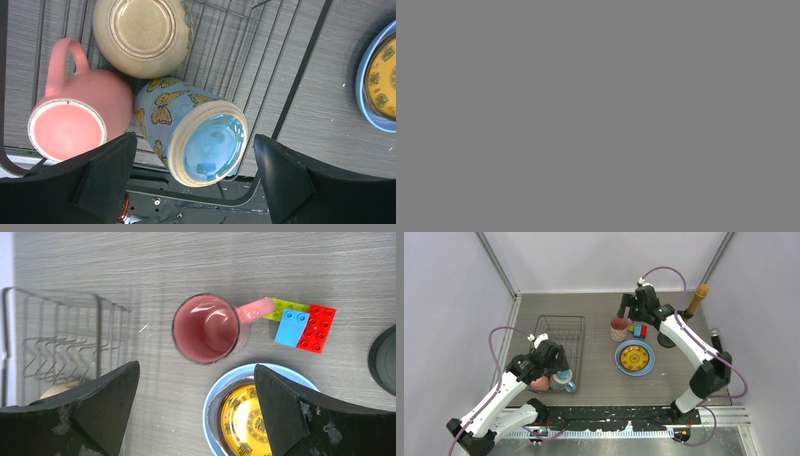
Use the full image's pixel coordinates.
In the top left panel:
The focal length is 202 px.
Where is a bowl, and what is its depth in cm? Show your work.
Pixel: (145, 35)
Edge pixels: (95, 39), (192, 39)
Size in pixels = 192 - 95 = 97 px
True size ≈ 9.8 cm
Depth = focal length · true size / size in pixels = 202 · 9.8 / 97 = 20.4 cm
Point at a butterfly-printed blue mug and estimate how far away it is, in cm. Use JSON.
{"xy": [196, 135], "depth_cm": 15.8}
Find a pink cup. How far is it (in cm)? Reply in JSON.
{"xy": [79, 116], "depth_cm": 15.7}
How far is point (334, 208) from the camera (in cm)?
6.2
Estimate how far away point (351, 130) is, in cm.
36.3
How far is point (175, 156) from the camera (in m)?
0.16
